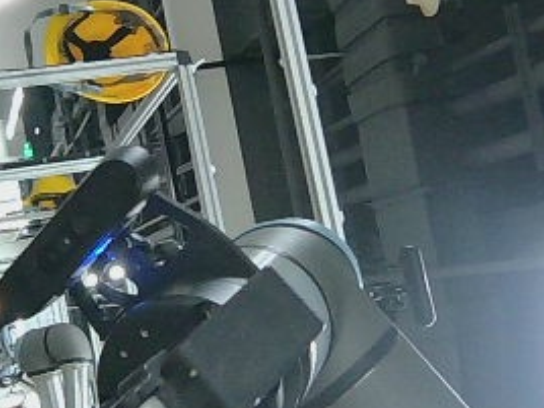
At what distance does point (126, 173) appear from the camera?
39.4 cm

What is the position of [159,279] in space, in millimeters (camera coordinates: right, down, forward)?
(-45, 30, 378)

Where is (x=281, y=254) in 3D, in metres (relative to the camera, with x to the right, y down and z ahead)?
(0.004, 0.025, 0.465)

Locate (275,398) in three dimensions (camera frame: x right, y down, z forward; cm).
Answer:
(0.1, 7.8, 38.3)

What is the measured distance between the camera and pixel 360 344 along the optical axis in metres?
0.49

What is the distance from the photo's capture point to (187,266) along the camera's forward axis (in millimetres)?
377

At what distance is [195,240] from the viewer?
1.260 feet

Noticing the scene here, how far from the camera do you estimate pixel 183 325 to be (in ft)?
1.09

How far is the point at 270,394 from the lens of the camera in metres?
0.37

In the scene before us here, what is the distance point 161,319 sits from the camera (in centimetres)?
33.5

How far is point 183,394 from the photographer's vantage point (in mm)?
318

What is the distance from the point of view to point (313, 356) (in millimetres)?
435
